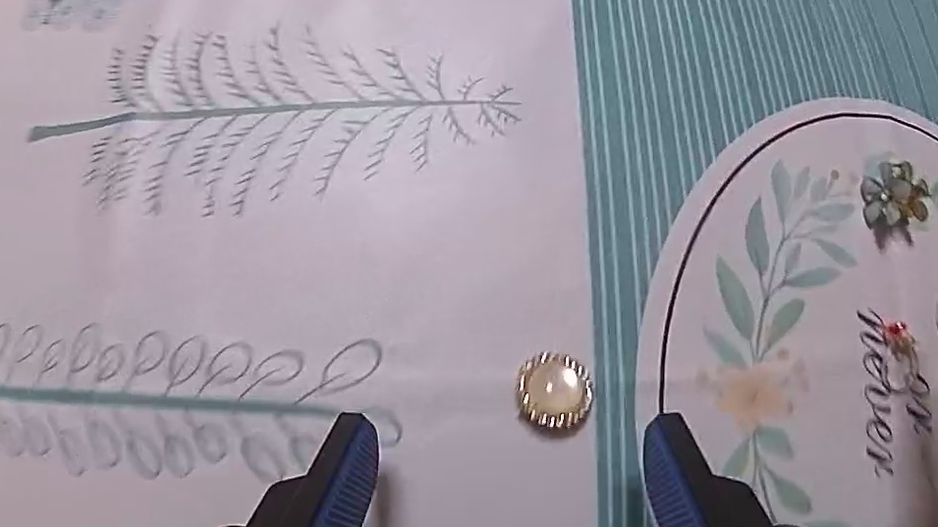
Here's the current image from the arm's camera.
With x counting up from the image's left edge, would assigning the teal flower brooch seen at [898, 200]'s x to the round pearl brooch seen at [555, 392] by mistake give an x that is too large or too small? too large
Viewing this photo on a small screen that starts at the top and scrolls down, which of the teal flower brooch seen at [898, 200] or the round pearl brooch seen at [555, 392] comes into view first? the teal flower brooch
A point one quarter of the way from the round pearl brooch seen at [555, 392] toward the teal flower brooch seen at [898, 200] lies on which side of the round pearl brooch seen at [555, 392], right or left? right
